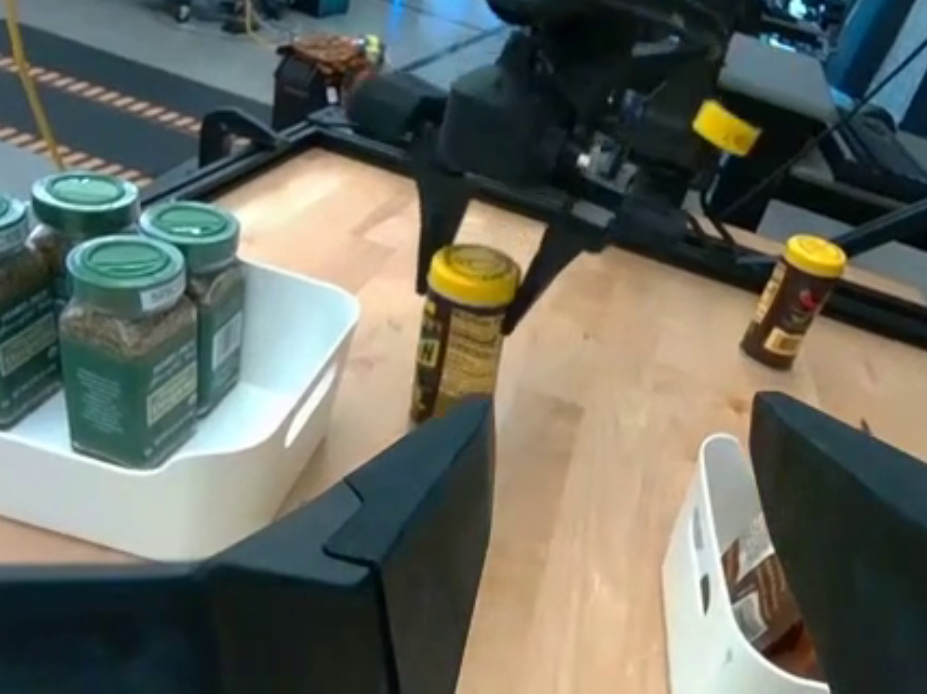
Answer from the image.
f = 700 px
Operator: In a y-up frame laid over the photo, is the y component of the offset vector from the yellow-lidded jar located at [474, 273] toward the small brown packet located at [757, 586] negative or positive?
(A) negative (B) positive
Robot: A
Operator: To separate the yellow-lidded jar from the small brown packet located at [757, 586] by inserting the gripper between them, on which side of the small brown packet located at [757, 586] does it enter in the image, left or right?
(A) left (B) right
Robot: A
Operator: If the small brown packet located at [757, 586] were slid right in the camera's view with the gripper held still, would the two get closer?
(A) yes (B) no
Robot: B
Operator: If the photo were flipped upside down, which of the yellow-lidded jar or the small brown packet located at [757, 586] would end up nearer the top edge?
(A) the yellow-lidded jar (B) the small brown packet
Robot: B
